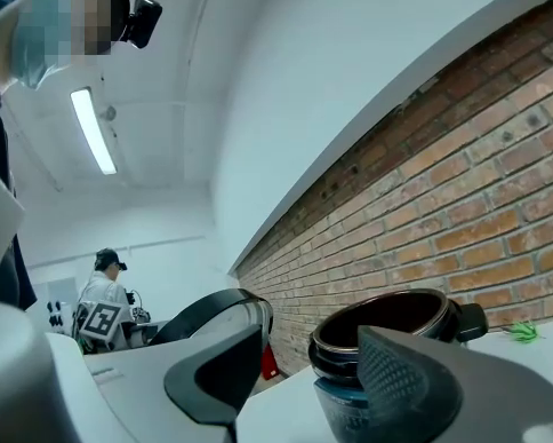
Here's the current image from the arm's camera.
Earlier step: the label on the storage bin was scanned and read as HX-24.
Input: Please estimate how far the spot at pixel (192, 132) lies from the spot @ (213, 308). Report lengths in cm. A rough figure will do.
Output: roughly 271 centimetres
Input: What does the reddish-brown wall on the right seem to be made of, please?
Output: Bricks and mortar
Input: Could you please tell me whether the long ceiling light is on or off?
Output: Switched on
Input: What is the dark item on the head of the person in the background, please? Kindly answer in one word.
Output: Cap
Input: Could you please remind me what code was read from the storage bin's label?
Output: The storage bin's label was read as HX-24.
